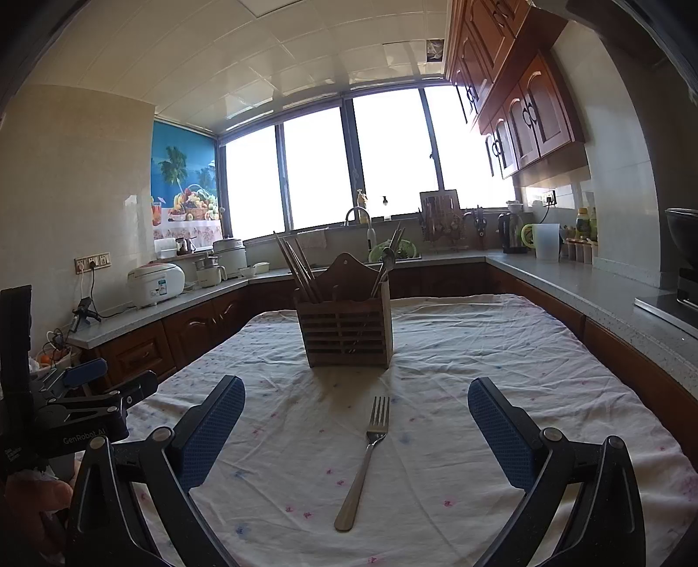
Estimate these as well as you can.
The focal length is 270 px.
Question: How far off is the kettle near x=511, y=238 from whoever took this picture (meters)?
Answer: 1.27 meters

Question: How far would I have to move to get from the surface at x=274, y=85 to the kettle near x=511, y=238 in a straight line (meters)?
Answer: 2.04 meters

Question: Can you tell me whether the surface at x=566, y=165 or the surface at x=360, y=223 is closer to the camera?
Answer: the surface at x=566, y=165

Question: If you stretched a string from the surface at x=360, y=223 straight to the surface at x=566, y=165, how long would it be (meters)?
Answer: 1.44 meters

Question: between the surface at x=274, y=85 and the surface at x=315, y=166 which is further from camera
Answer: the surface at x=315, y=166

Question: The surface at x=255, y=258 — depth (meters)?
Answer: 2.24 meters

Question: Compute the depth of the surface at x=264, y=171 in camera coordinates. Use meters.
Answer: 2.21 meters

